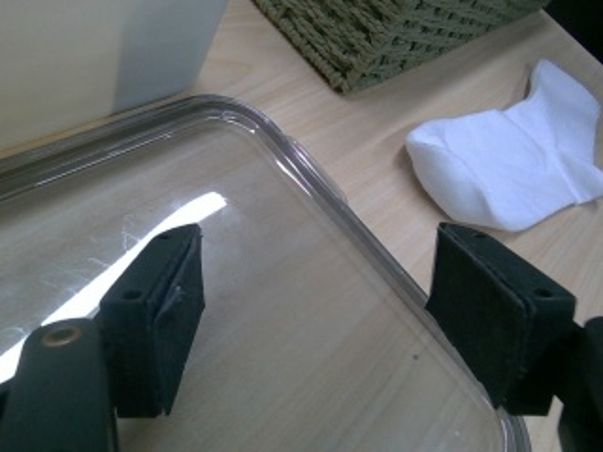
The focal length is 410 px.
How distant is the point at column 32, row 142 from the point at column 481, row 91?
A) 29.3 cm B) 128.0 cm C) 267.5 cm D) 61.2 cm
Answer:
A
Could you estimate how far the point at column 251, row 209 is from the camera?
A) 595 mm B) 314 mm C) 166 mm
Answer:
C
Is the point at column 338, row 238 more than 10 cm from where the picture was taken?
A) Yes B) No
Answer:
A
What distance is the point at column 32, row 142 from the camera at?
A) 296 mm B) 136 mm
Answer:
B
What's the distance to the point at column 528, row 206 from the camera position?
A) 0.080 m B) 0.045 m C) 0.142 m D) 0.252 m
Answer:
D
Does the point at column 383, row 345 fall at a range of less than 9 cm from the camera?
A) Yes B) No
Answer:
B
